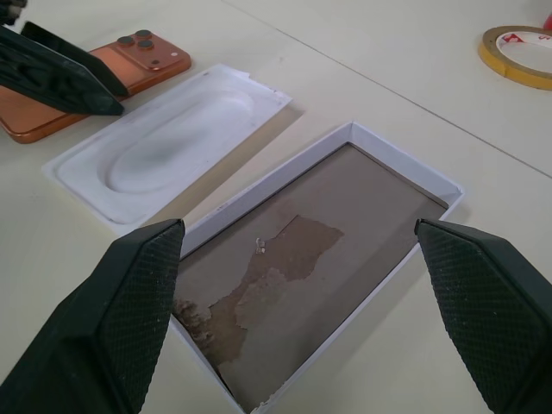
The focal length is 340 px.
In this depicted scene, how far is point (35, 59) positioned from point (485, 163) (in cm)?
29.7

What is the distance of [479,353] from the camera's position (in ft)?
0.240

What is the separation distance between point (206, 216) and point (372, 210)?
0.345ft

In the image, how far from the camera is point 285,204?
0.221m

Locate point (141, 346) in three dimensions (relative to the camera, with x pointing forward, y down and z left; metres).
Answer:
(0.069, 0.029, 0.027)

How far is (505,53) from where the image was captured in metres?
0.364

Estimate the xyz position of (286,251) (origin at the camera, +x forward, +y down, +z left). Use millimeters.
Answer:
(201, 26, -9)

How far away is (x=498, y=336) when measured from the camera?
0.067 m

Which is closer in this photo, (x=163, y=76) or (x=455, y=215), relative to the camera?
(x=455, y=215)

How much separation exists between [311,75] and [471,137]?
149mm

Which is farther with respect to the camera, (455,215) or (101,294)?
(455,215)

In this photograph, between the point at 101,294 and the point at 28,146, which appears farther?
the point at 28,146

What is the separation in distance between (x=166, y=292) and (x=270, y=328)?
101 millimetres

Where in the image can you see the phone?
(33, 116)

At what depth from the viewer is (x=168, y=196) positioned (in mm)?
224

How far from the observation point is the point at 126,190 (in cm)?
22.7

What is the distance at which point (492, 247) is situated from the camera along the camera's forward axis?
0.073 meters

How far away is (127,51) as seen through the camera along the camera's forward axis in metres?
0.313
